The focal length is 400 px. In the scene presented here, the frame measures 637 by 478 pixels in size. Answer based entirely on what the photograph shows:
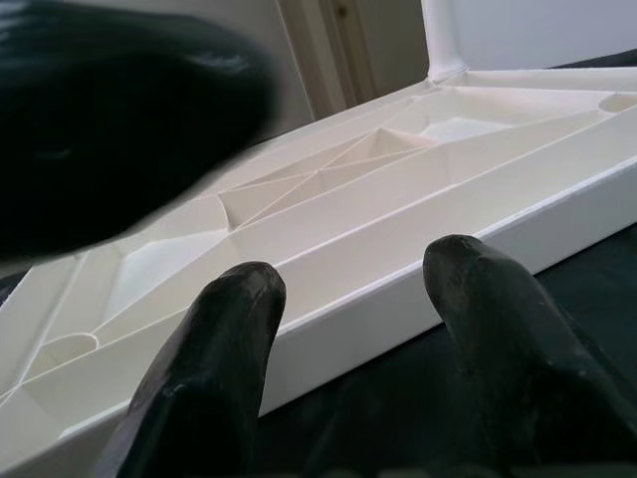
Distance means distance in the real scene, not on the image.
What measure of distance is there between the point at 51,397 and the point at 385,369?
0.12 metres

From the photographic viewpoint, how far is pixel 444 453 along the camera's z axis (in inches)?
4.98

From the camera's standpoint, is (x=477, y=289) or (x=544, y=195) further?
(x=544, y=195)

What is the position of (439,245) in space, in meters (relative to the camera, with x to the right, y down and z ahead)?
(0.029, 0.003, 0.097)

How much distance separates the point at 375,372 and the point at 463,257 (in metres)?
0.09

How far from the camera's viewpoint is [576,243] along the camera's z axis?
0.17m

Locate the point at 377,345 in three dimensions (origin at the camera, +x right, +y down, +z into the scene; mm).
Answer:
(22, 43, 155)

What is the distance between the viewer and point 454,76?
405mm

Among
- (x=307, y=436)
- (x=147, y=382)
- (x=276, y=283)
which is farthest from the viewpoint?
(x=307, y=436)

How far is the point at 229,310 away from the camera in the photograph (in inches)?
2.82

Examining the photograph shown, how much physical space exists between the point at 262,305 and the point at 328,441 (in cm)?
8.2

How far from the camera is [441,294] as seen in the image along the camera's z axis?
3.51 inches

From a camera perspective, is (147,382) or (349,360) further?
(349,360)

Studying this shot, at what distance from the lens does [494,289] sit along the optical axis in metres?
0.07

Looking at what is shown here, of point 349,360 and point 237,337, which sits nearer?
point 237,337

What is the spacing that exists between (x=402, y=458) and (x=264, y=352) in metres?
0.08

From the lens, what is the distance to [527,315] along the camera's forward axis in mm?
63

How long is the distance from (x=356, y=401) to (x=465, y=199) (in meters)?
0.09

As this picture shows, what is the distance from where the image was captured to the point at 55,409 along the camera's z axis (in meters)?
0.13

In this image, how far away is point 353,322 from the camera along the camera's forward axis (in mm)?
145

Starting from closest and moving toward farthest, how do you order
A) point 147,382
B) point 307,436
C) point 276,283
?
point 147,382 → point 276,283 → point 307,436

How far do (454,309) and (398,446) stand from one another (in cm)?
7.5

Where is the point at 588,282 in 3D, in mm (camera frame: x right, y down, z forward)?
(106, 19, 158)
